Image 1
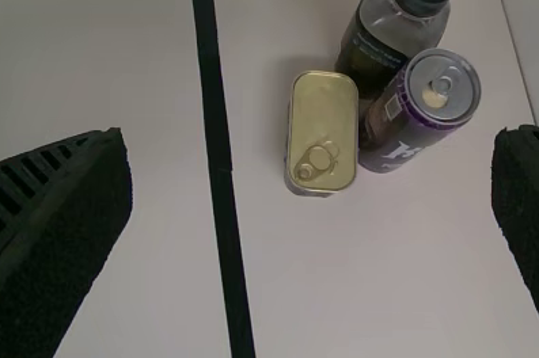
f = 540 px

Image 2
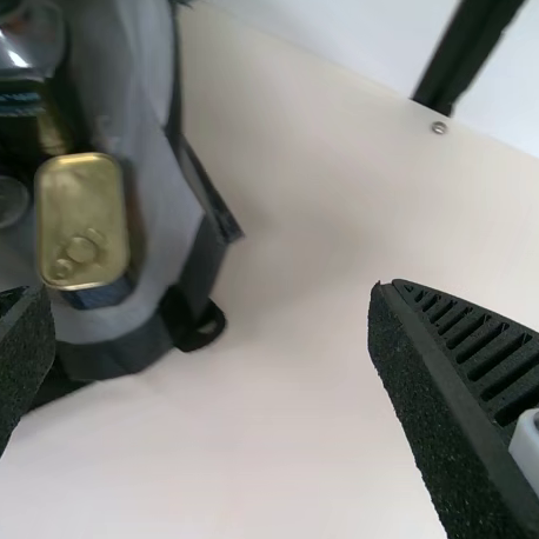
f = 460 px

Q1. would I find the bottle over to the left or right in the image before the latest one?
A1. right

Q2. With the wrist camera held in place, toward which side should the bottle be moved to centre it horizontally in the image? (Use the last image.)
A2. right

